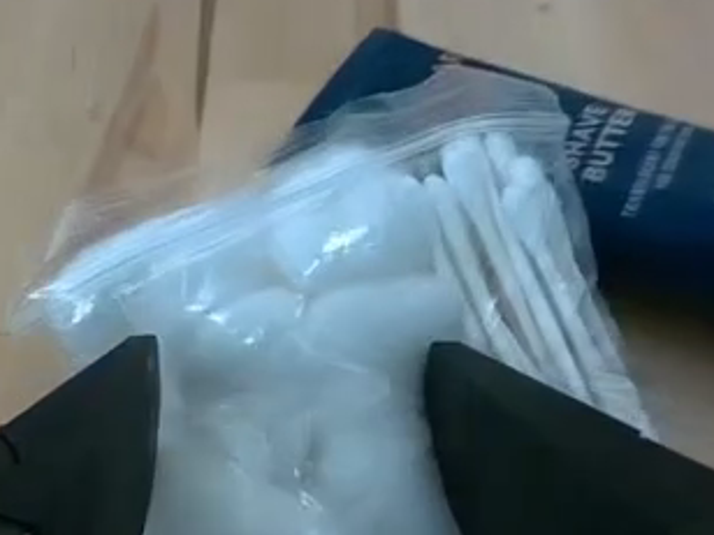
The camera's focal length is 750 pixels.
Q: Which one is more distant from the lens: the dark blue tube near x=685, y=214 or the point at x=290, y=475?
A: the dark blue tube near x=685, y=214
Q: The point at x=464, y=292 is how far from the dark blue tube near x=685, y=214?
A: ~1.6 inches
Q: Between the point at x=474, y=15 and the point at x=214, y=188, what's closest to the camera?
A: the point at x=214, y=188
